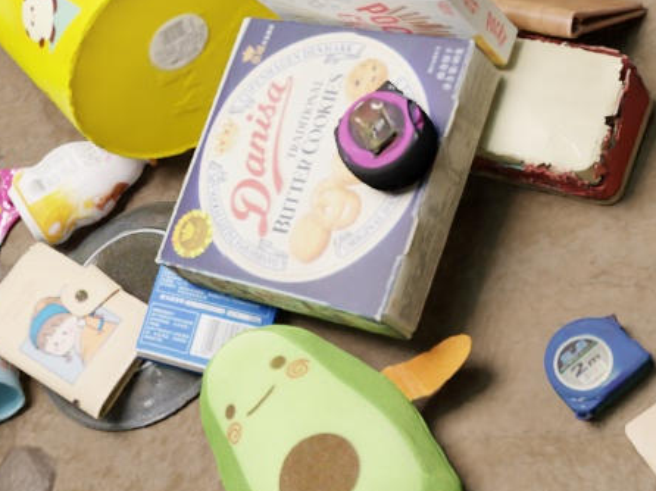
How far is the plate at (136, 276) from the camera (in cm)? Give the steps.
Endpoints: (128, 209), (126, 431)
Real span ≈ 15.8 cm
Span in pixels = √((128 - 126)² + (431 - 209)²) = 222 px
Focal length ≈ 1350 px
Distance from the camera = focal length × real span / span in pixels = 1350 × 15.8 / 222 = 96.1 cm
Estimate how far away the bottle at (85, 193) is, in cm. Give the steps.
Endpoints: (27, 228), (144, 161)
Real span ≈ 10.1 cm
Span in pixels = √((144 - 27)² + (228 - 161)²) = 135 px
Distance from the camera = focal length × real span / span in pixels = 1350 × 10.1 / 135 = 101.0 cm
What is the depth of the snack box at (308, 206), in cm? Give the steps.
Endpoints: (375, 30), (282, 309)
Real span ≈ 18.6 cm
Span in pixels = √((375 - 282)² + (309 - 30)²) = 294 px
Distance from the camera = focal length × real span / span in pixels = 1350 × 18.6 / 294 = 85.4 cm
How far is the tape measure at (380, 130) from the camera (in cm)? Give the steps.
Endpoints: (351, 104), (425, 178)
Real span ≈ 6.1 cm
Span in pixels = √((425 - 351)² + (178 - 104)²) = 105 px
Distance from the camera = focal length × real span / span in pixels = 1350 × 6.1 / 105 = 78.4 cm
